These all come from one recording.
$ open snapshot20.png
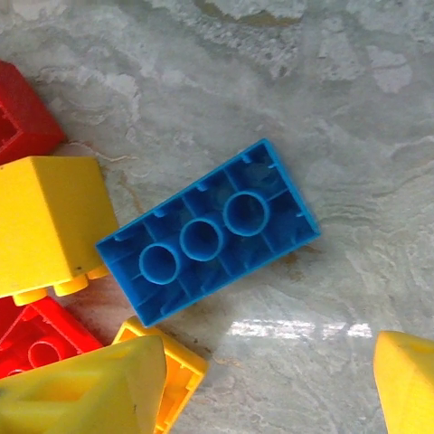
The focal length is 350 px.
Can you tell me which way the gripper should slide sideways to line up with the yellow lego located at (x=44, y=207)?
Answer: left
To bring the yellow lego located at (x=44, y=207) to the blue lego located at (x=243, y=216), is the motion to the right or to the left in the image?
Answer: right
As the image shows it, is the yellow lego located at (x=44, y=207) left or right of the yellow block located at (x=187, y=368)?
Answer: left
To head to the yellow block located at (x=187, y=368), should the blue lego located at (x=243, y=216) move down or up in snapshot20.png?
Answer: down
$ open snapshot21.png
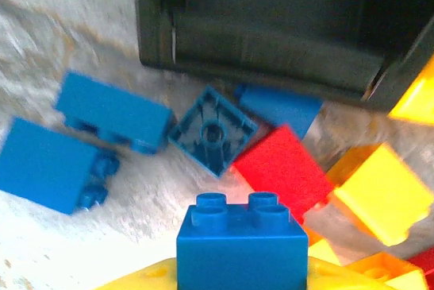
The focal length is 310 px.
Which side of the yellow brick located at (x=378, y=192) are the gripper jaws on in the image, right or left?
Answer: left
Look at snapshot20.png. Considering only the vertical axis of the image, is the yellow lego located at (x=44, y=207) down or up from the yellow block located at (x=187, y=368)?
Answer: up
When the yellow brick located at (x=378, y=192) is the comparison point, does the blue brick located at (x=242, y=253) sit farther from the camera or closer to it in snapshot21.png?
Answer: closer
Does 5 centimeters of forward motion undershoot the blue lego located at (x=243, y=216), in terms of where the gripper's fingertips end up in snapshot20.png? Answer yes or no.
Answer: no
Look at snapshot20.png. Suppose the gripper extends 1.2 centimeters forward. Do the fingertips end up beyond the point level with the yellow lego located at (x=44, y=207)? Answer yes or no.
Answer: no
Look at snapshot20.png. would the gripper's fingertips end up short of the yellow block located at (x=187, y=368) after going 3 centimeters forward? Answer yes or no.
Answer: no
